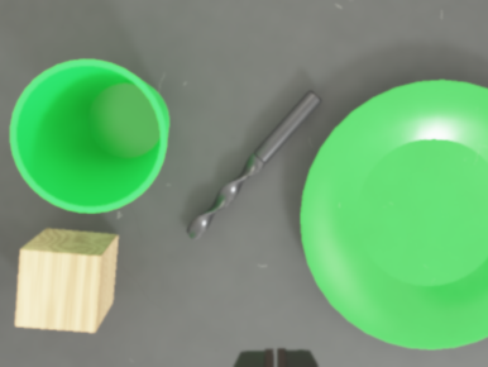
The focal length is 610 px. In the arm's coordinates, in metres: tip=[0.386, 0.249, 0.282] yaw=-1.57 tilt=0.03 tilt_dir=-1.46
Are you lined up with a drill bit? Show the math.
Drill bit: at (257, 161)
Spot straight below the gripper: (259, 160)
Error right in the image: about -0.001 m
Error up in the image: about -0.001 m
Image right, in the arm's axes = (cos(yaw), sin(yaw)) = (cos(-1.57), sin(-1.57)) = (0.001, -1.000)
Image up, in the arm's axes = (-sin(yaw), cos(yaw)) = (1.000, 0.001)
Move = error right * image right + error up * image up = -0.001 * (0.001, -1.000) + (-0.001) * (1.000, 0.001) = (-0.001, 0.001) m
New position = tip + move = (0.386, 0.249) + (-0.001, 0.001) = (0.385, 0.250) m
Distance to move = sqrt((-0.001)^2 + 0.001^2) = 0.001 m
Lined up (within 0.02 m)? 0.001 < 0.02, so yes
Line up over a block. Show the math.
Block: at (66, 280)
Spot straight below the gripper: (259, 160)
Error right in the image: about -0.122 m
Error up in the image: about -0.066 m
Image right, in the arm's axes = (cos(yaw), sin(yaw)) = (cos(-1.57), sin(-1.57)) = (0.001, -1.000)
Image up, in the arm's axes = (-sin(yaw), cos(yaw)) = (1.000, 0.001)
Move = error right * image right + error up * image up = -0.122 * (0.001, -1.000) + (-0.066) * (1.000, 0.001) = (-0.066, 0.122) m
New position = tip + move = (0.386, 0.249) + (-0.066, 0.122) = (0.320, 0.371) m
Distance to move = sqrt((-0.066)^2 + 0.122^2) = 0.139 m
Lined up to begin with (within 0.02 m)? 0.139 >= 0.02, so no
